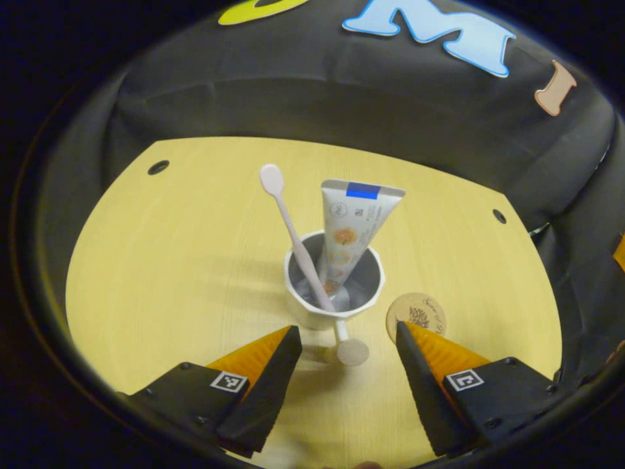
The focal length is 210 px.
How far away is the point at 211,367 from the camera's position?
0.080 meters

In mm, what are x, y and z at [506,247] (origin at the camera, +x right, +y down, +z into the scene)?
(495, 34, 365)

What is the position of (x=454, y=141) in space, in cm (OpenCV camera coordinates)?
(37.2, -30.1, 41.7)

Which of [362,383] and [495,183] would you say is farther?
[495,183]

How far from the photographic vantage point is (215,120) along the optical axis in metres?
0.441

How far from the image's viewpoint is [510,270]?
320 millimetres

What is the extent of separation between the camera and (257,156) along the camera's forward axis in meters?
0.437

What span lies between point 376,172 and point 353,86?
0.244m

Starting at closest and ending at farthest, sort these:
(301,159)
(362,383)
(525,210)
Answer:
(362,383), (301,159), (525,210)

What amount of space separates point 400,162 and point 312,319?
512 millimetres

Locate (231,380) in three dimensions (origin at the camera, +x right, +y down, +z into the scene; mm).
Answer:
(-41, 71, 66)

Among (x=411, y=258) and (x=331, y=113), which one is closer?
(x=411, y=258)

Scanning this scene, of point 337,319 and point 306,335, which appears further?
point 306,335

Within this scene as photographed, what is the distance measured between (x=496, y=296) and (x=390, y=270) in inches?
10.03

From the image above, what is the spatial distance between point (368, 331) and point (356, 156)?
445 mm

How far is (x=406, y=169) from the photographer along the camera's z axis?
1.597 ft

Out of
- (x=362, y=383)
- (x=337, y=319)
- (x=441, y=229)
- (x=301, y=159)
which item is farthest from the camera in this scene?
(x=301, y=159)

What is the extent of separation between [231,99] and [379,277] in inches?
21.63

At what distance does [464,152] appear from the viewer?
17.26 inches

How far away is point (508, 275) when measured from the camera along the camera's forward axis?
0.311 metres

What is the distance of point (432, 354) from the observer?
0.083 m

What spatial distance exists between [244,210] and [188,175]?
7.69 inches

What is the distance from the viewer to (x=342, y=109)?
1.326 feet
